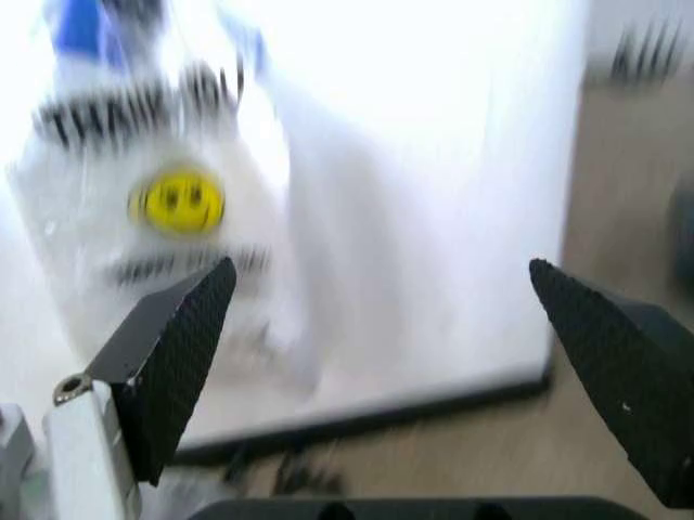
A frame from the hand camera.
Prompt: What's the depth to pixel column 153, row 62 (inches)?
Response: I'd say 14.6 in.

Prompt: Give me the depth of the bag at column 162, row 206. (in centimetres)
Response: Around 41.9 cm.

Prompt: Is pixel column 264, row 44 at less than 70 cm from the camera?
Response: Yes

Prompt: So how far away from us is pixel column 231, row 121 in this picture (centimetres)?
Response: I'd say 36.9 cm.

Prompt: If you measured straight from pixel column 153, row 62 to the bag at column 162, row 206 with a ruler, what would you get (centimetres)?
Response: Roughly 12.1 cm.

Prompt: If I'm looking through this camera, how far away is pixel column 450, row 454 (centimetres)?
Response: Around 57.3 cm.

